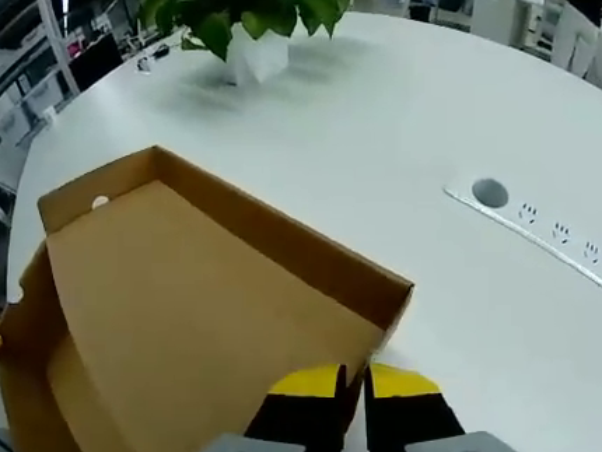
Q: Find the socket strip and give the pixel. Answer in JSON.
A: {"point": [563, 253]}
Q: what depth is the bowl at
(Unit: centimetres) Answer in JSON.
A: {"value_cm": null}
